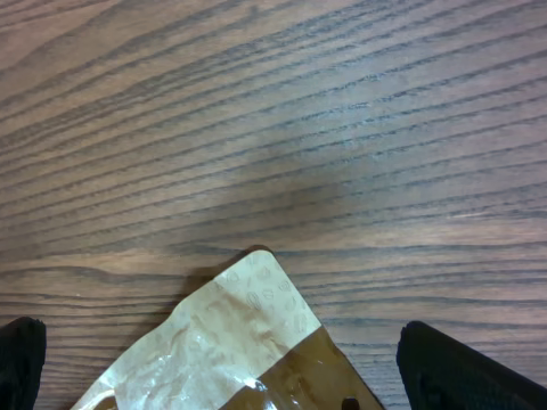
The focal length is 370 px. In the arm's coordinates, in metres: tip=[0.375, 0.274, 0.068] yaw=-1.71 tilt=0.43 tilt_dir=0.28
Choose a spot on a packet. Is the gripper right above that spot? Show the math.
Packet: at (241, 352)
Spot straight below the gripper: (253, 275)
Error right in the picture ≈ -0.004 m
Error up in the picture ≈ -0.033 m
Picture right, in the arm's axes = (cos(yaw), sin(yaw)) = (cos(-1.71), sin(-1.71)) = (-0.139, -0.990)
Picture up, in the arm's axes = (-sin(yaw), cos(yaw)) = (0.990, -0.139)
Move = error right × picture right + error up × picture up = -0.004 × (-0.139, -0.990) + (-0.033) × (0.990, -0.139) = (-0.032, 0.009) m
New position = tip + move = (0.375, 0.274) + (-0.032, 0.009) = (0.343, 0.283) m
Length of the move = √((-0.032)² + 0.009²) = 0.033 m
Lined up (within 0.02 m)? 0.033 ≥ 0.02, so no
